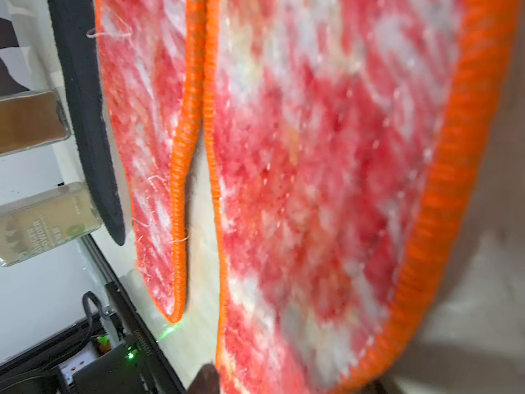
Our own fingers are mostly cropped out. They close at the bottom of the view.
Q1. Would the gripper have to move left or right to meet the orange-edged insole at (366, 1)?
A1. right

